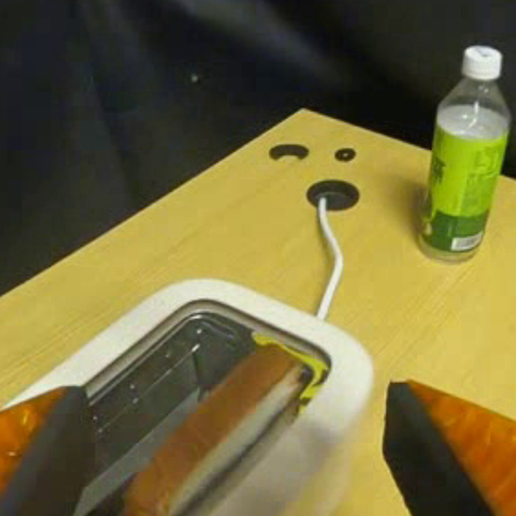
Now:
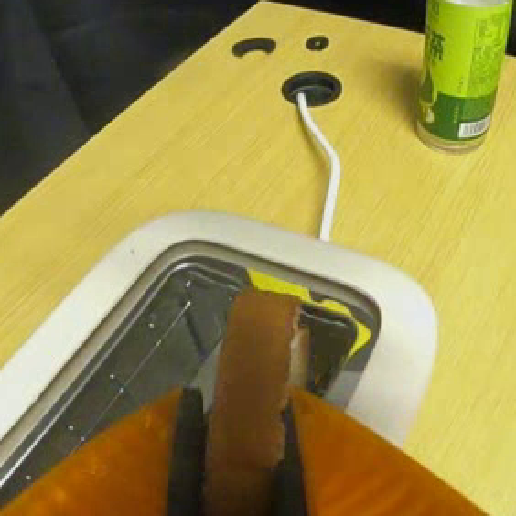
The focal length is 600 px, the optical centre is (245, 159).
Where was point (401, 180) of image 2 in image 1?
[395, 280]
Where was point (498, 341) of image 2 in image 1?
hidden
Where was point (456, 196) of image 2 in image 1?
[441, 299]
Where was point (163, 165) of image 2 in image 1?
[193, 244]
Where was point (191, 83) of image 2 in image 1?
[229, 177]
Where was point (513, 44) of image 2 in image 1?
[510, 172]
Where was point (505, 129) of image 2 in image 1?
[497, 243]
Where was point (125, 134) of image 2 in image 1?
[164, 213]
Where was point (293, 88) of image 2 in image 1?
[317, 192]
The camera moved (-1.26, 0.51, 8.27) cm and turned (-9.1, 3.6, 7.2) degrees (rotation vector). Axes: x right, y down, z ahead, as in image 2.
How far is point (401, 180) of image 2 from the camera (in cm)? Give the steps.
In image 1: (395, 280)
Lens distortion: too large to triangulate
Depth by eye: about 46.1 cm
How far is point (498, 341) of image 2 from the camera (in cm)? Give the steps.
In image 1: hidden, so can't triangulate
Depth by eye: about 33.4 cm
